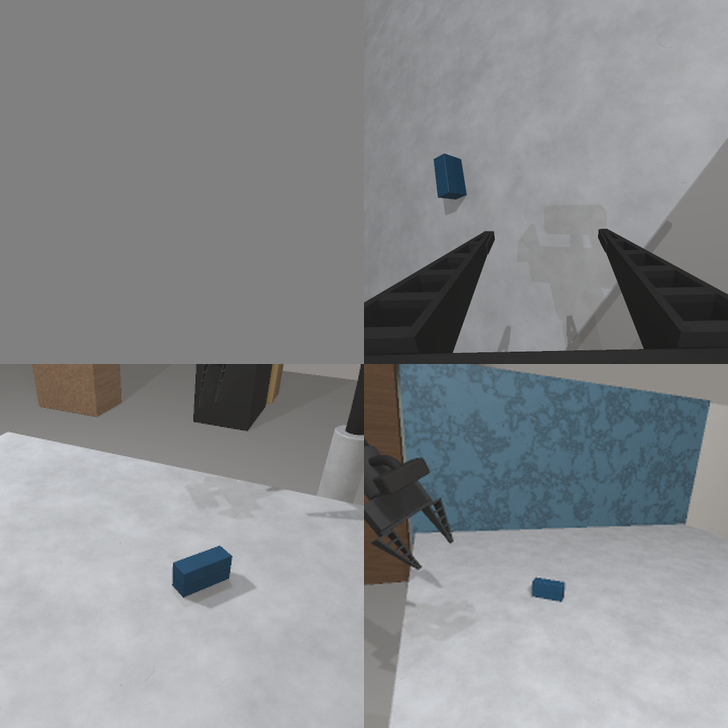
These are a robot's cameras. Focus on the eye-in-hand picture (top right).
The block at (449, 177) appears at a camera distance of 12.7 in.
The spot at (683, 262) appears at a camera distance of 30.8 in.
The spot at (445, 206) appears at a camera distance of 14.2 in.
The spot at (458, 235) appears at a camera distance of 13.3 in.
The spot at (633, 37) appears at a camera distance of 10.7 in.
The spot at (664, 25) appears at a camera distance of 10.2 in.
